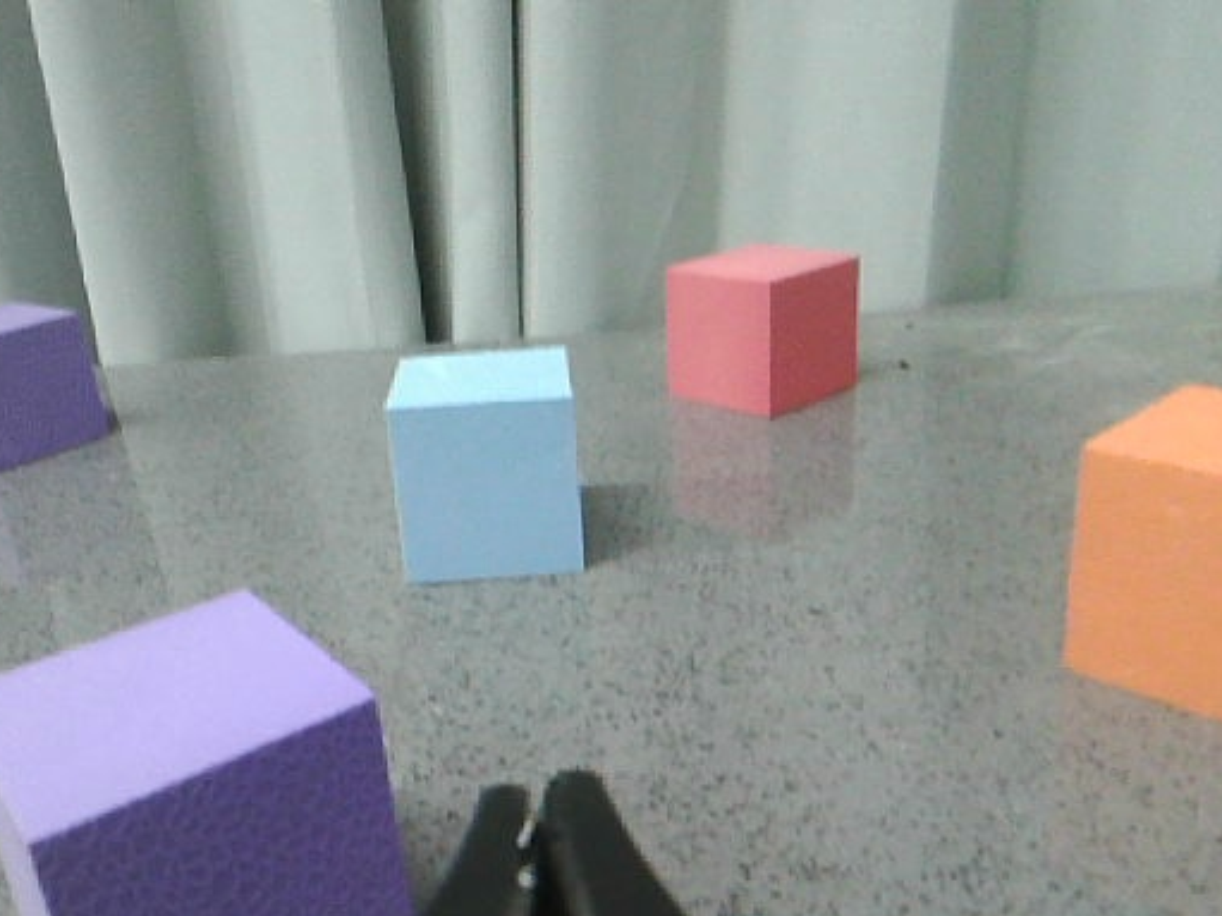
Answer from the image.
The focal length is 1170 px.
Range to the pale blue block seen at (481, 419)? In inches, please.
approximately 14.6 inches
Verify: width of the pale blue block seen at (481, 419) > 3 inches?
nope
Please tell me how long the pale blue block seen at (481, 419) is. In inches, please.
approximately 3.2 inches
